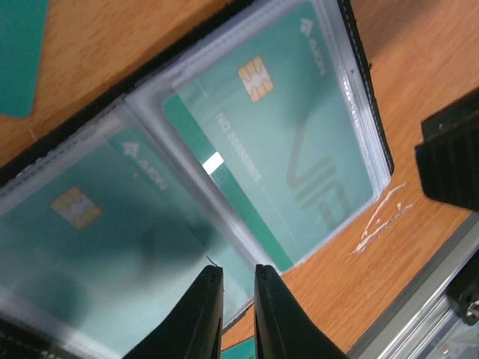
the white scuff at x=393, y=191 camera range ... 15.7 cm
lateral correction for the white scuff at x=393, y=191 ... Right
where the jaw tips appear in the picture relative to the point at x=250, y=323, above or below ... Above
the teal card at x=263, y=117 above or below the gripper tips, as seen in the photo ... Above
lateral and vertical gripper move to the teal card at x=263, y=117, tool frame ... 0.7 cm to the right, 4.9 cm up
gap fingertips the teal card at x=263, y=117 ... 5.3 cm
